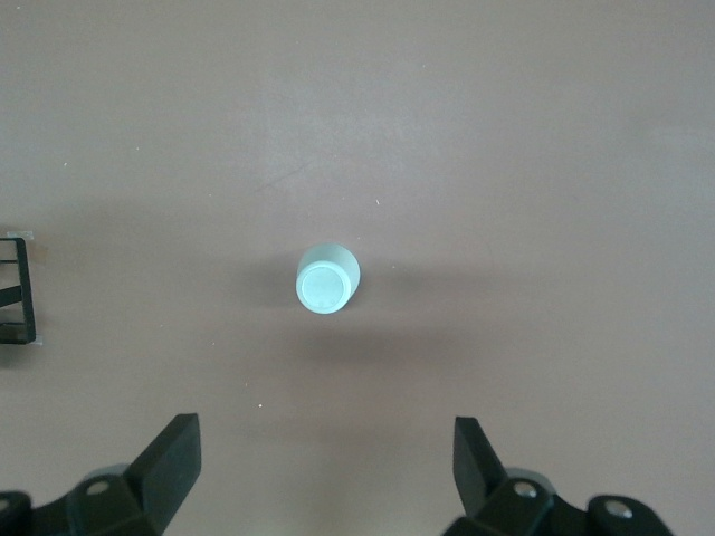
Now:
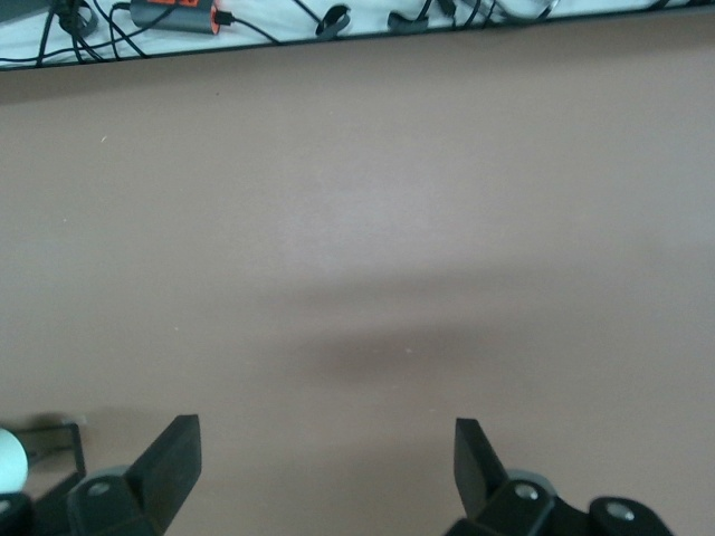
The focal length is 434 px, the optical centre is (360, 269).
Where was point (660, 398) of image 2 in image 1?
[618, 283]
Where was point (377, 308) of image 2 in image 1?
[350, 154]
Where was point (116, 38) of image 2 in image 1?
out of view
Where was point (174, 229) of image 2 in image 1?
[144, 38]
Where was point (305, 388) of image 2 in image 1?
[267, 229]
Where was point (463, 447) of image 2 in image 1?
on the gripper
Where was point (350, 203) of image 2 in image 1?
[336, 35]
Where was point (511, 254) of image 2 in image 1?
[496, 114]
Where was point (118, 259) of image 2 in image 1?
[79, 64]
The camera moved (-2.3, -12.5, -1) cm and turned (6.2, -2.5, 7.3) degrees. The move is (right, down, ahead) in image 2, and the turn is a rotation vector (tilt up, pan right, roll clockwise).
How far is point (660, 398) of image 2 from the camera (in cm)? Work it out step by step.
In image 1: (618, 283)
Lens distortion: small
Corrected for the turn = (618, 283) rotated by (-6.2, 2.5, -7.3) degrees = (648, 296)
Disparity in y = 296 - 398 = -102 px
Pixels from centre = 296 - 269 = 27 px
Depth = (focal length * move down - pixels from centre * move ahead) / disparity = (434 * (-12.5) - 27 * (-1)) / (-102) = (-5425 - (-27)) / (-102) = -5398 / (-102) = 52.9 cm
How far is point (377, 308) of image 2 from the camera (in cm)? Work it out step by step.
In image 1: (350, 154)
Lens distortion: small
Corrected for the turn = (350, 154) rotated by (-6.2, 2.5, -7.3) degrees = (358, 204)
Disparity in y = 204 - 308 = -104 px
Pixels from centre = 204 - 269 = -65 px
Depth = (focal length * move down - pixels from centre * move ahead) / disparity = (434 * (-12.5) - (-65) * (-1)) / (-104) = (-5425 - 65) / (-104) = -5490 / (-104) = 52.8 cm
